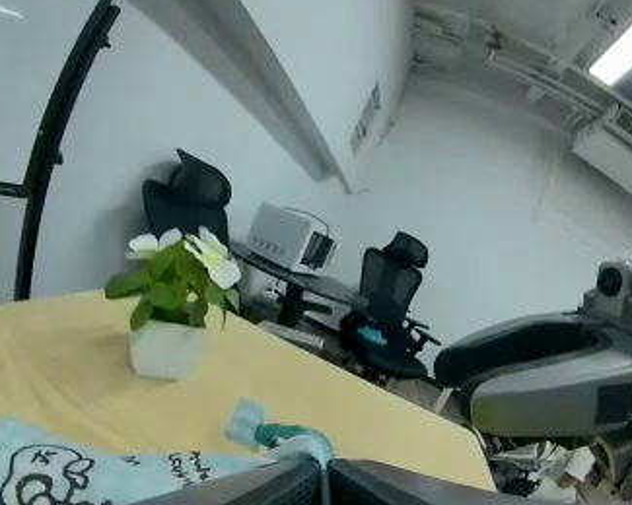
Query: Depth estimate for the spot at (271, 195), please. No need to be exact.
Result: Approximately 6 ft.
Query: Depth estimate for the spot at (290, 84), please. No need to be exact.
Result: Approximately 4 ft.
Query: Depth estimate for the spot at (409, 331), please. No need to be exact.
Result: Approximately 7 ft.
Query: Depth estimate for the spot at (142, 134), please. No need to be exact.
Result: Approximately 3 ft.
